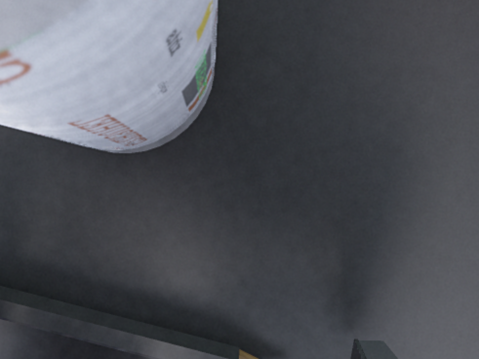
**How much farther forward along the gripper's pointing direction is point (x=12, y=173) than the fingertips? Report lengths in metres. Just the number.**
0.033

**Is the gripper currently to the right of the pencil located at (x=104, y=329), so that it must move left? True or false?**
True.

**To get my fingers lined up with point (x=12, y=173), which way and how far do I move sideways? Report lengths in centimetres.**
left 5.2

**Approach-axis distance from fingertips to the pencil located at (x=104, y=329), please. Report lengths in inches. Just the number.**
0.2

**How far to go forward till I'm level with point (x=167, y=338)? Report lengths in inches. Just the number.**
0.2

